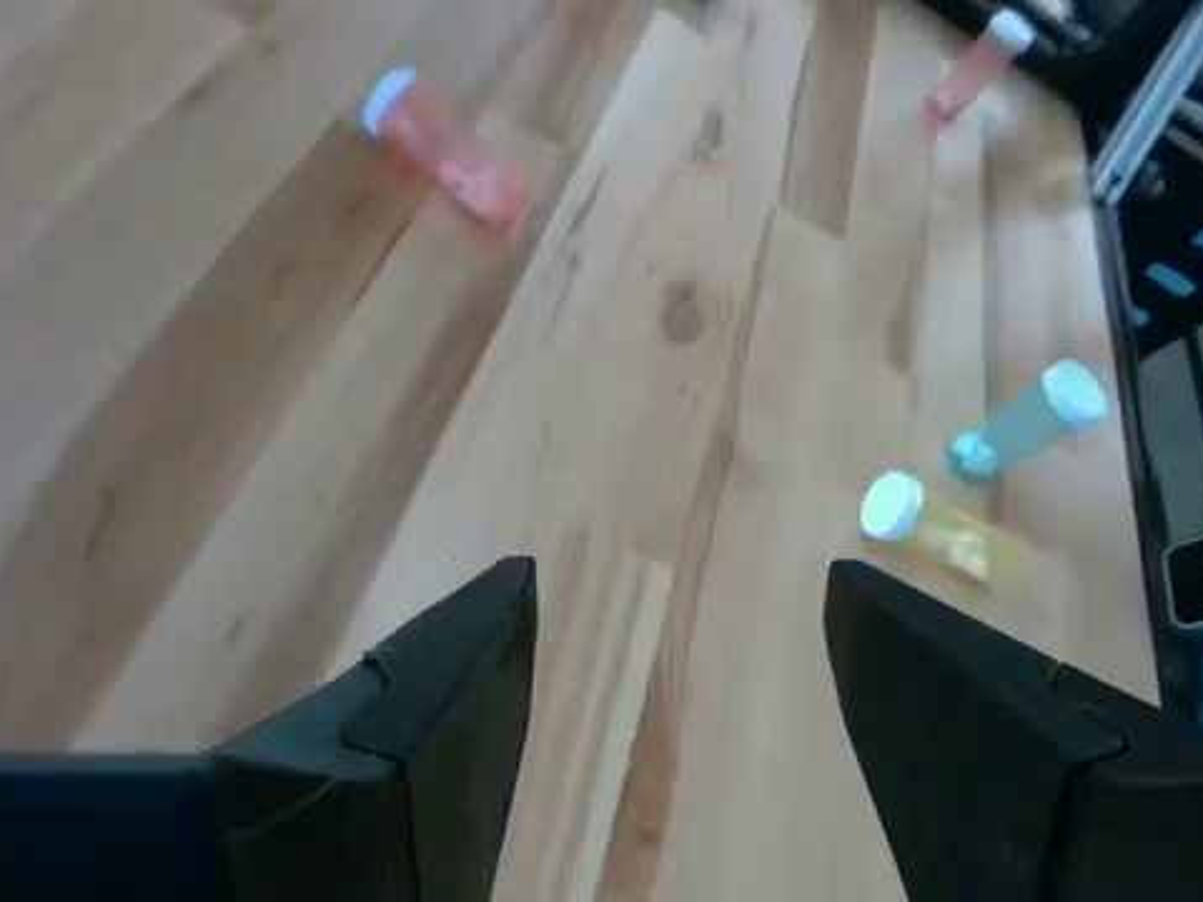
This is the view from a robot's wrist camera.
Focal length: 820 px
> If a push sent the pink-orange bottle at [407, 116] sliding away from the white cap at [893, 504], which direction would it head from the camera's viewpoint, right or left? Return JSON.
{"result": "left"}
> From the camera's own point of view, is the white cap at [893, 504] toward its right or left? Return JSON.
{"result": "right"}
